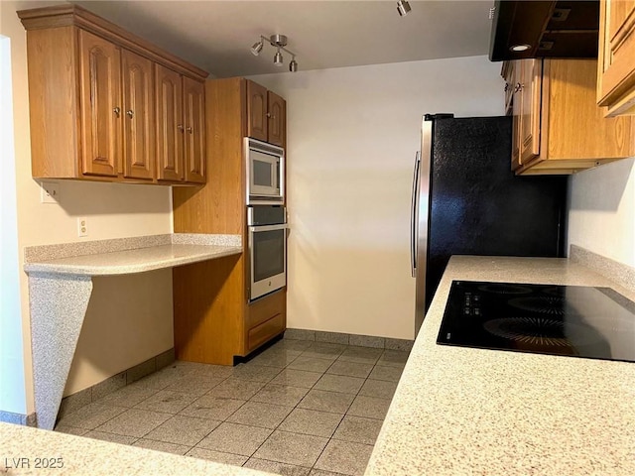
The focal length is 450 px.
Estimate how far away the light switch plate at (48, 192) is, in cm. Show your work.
Edge pixels: (49, 181), (49, 203)
Actual span ~ 11.7 cm
Apparent span = 203 - 181 = 22 px
Distance from the camera = focal length * actual span / apparent span = 450 * 11.7 / 22 = 239.3 cm
